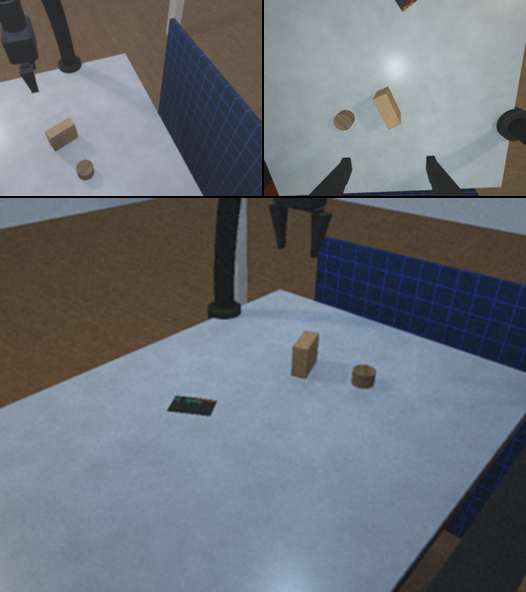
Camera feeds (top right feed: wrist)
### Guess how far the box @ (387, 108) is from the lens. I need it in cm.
Maybe 32.8 cm.

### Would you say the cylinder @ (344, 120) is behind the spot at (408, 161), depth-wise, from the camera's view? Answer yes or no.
no

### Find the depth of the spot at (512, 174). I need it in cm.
138.3 cm or so.

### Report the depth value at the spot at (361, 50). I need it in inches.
Its depth is about 14.2 in.

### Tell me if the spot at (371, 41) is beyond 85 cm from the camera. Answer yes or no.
no

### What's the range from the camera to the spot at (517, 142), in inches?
50.5 in from the camera.

